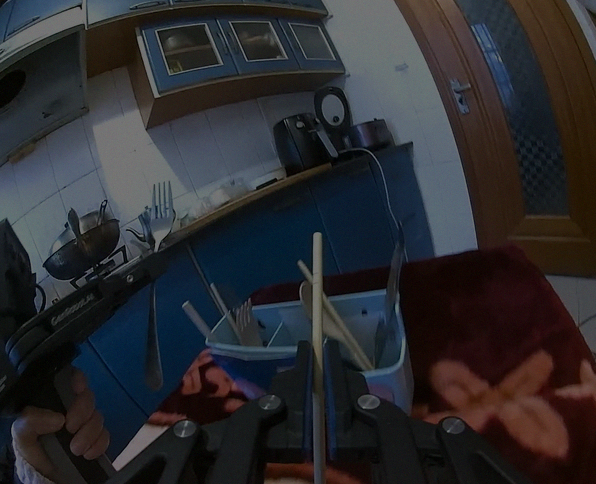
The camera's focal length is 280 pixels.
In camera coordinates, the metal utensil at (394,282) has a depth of 20.6 centimeters.
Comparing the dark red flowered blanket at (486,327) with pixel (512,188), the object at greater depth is pixel (512,188).
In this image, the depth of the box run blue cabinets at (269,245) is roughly 87.6 centimeters.
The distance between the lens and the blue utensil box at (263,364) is 21.2 centimeters.
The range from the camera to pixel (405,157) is 136.9 centimeters.
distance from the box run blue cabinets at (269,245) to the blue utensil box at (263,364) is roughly 67.2 centimeters
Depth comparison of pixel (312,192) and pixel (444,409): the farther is pixel (312,192).
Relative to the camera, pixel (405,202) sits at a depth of 135.0 centimeters.
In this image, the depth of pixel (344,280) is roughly 52.7 centimeters.
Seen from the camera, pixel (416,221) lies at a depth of 142.3 centimeters.
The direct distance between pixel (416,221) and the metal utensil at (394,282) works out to 135.5 centimeters.
